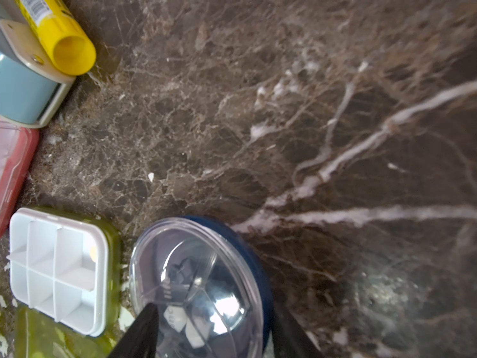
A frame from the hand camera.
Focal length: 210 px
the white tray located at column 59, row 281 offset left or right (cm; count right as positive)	-9.6
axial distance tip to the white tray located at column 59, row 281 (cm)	3.2
